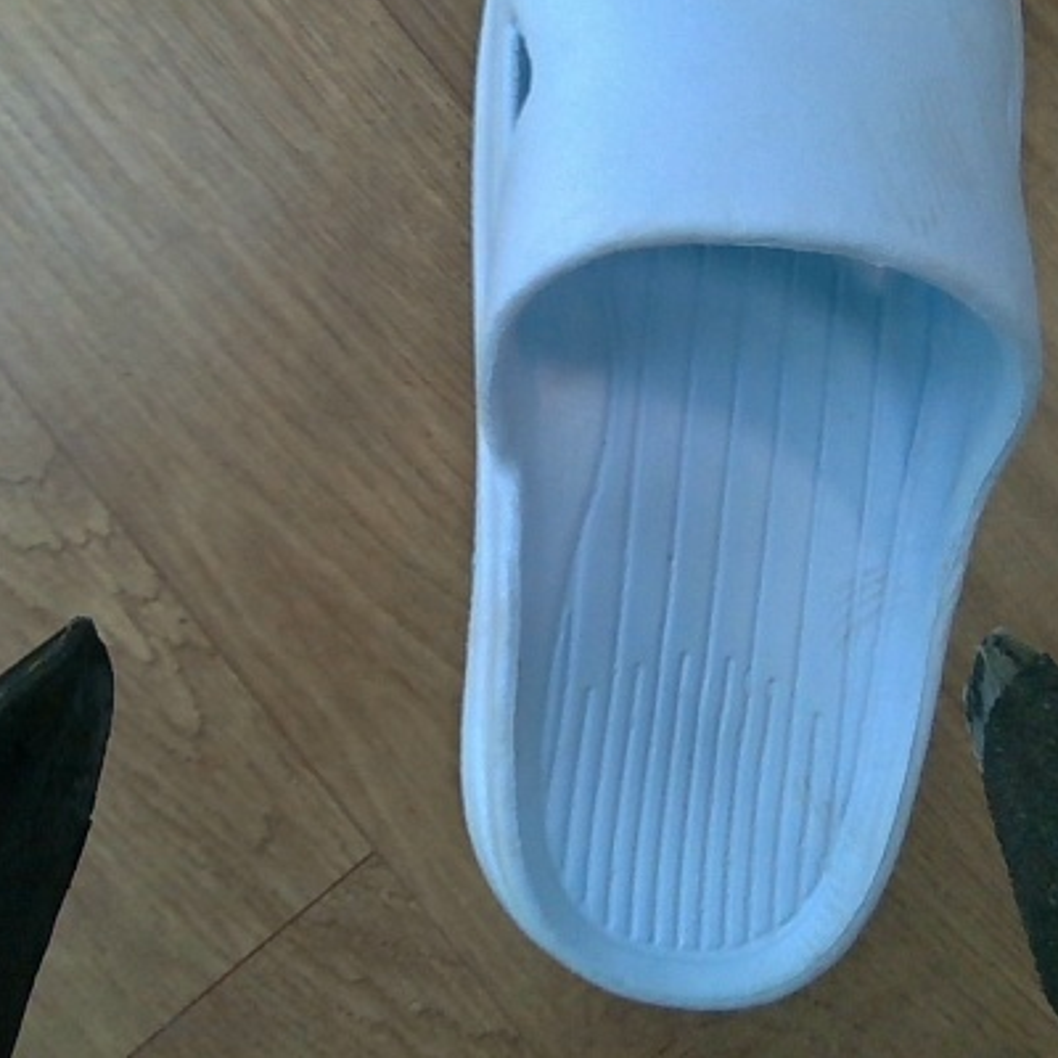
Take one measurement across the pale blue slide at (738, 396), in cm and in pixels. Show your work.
Physical size ≈ 8.6 cm
Edge pixels: (481, 391), (1033, 402)
Size in the image = √((1033 - 481)² + (402 - 391)²) = 552 px
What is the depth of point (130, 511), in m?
0.214
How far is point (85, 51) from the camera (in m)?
0.219
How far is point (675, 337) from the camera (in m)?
0.197
